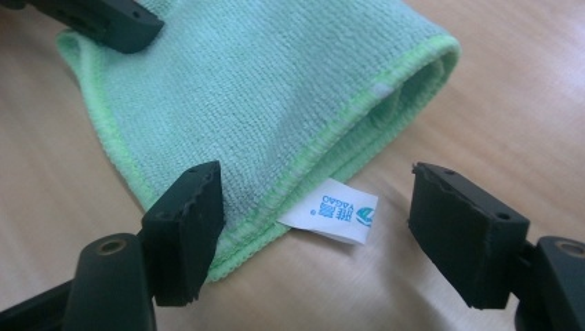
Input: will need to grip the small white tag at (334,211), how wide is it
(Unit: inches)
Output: 1.1 in
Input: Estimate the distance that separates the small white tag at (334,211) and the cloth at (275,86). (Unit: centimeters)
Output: 5.2 cm
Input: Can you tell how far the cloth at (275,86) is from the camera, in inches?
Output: 4.4 in
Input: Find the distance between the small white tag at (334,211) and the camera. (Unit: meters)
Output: 0.114 m
